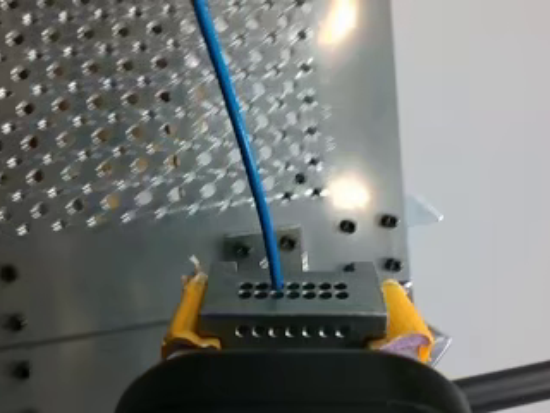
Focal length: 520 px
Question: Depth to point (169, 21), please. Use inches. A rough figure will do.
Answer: 13 inches

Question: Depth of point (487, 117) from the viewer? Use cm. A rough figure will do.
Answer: 37 centimetres

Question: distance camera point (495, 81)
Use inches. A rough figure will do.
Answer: 14 inches

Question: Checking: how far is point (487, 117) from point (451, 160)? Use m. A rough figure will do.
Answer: 0.04 metres

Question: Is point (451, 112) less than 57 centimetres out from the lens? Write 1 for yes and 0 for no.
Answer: 1

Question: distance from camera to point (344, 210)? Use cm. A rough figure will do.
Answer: 34 centimetres

